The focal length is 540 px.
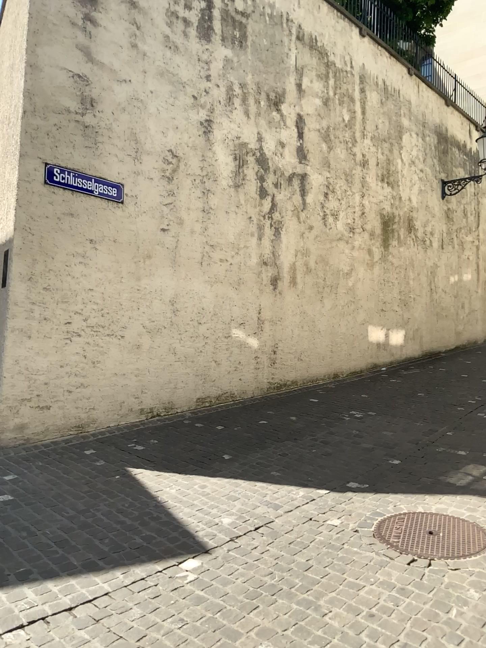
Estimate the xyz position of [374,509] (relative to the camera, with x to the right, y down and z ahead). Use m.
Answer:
(0.96, 1.37, 3.97)

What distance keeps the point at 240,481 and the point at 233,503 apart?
51 centimetres

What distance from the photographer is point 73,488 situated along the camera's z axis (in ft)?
13.5

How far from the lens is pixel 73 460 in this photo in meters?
4.72

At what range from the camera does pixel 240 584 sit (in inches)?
113

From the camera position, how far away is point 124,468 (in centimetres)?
458

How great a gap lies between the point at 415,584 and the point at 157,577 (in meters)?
1.40

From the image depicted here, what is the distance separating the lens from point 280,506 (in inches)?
158

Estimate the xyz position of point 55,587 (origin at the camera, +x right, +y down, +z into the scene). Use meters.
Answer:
(-0.99, 1.39, 2.84)

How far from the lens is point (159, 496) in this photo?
4082mm

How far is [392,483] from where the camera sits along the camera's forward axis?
4.48 meters

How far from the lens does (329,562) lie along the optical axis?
3.13 metres

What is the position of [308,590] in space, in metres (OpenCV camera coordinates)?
(0.34, 1.40, 2.83)

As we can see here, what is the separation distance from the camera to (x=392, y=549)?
10.8ft
